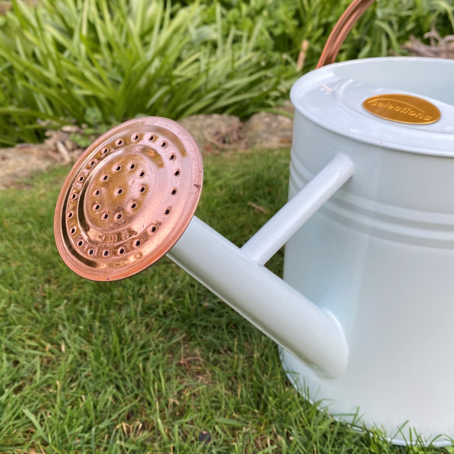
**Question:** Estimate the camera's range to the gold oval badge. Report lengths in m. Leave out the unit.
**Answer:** 0.465

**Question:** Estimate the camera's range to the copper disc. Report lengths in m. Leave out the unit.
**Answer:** 0.412

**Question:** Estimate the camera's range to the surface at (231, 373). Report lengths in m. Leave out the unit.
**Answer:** 0.590

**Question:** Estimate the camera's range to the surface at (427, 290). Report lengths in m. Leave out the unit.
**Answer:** 0.458

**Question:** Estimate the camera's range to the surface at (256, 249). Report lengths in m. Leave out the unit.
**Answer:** 0.434

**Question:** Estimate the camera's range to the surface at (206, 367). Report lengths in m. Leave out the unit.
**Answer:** 0.606

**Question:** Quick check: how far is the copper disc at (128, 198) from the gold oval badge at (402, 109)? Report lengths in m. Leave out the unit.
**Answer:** 0.207

